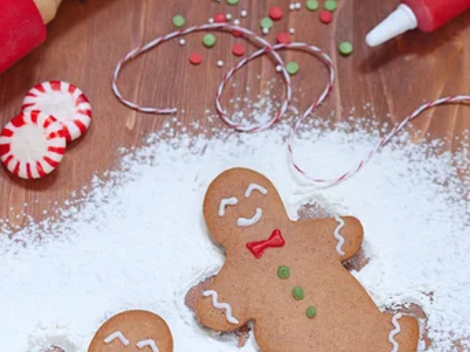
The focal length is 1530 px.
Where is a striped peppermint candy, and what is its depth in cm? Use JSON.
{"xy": [62, 106], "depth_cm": 59.0}
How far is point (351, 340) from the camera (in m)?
0.569
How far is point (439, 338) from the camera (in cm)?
58.3
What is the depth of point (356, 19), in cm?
61.3
